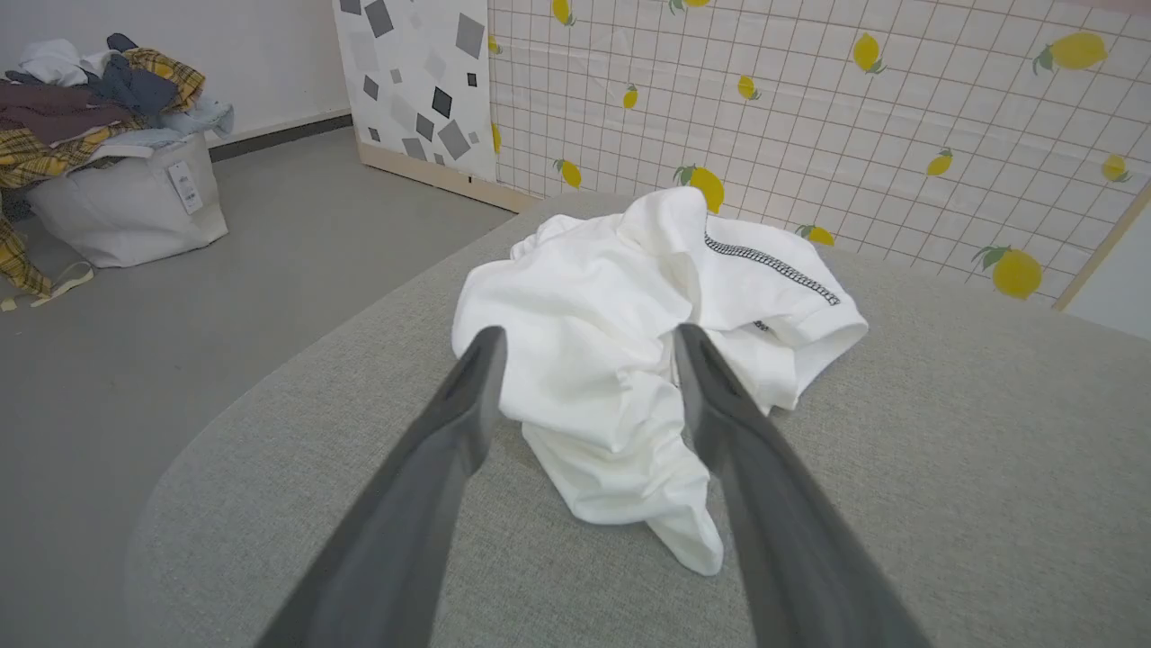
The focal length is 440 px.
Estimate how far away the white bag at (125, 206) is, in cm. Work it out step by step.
Actual size ≈ 26.1 cm
Edge pixels: (111, 147), (139, 263)
Size in the image = √((139 - 111)² + (263 - 147)²) = 119 px
Distance = focal length · actual size / size in the image = 440 · 26.1 / 119 = 96.5 cm
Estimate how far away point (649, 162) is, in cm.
101.2
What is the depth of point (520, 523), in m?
0.21
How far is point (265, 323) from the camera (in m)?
0.87
